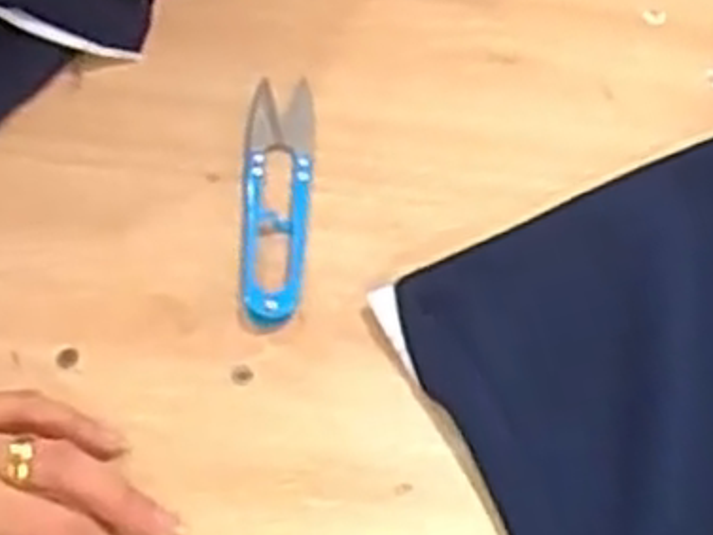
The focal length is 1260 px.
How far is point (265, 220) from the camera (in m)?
0.53
